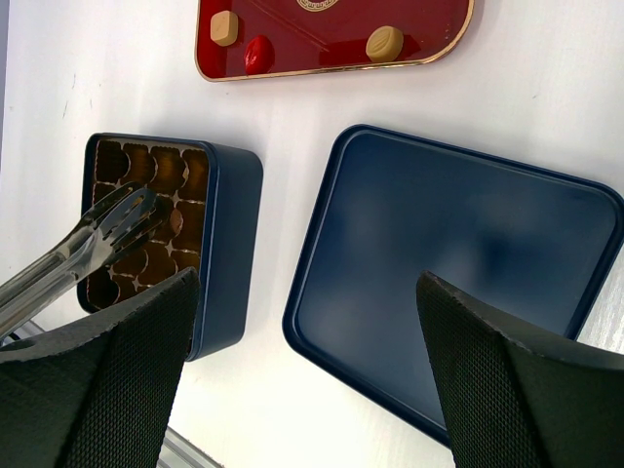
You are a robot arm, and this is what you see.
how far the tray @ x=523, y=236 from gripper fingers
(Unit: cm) 15.4 centimeters
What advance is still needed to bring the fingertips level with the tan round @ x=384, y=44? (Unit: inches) 7.1 inches
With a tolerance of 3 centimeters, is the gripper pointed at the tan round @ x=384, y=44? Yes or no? no
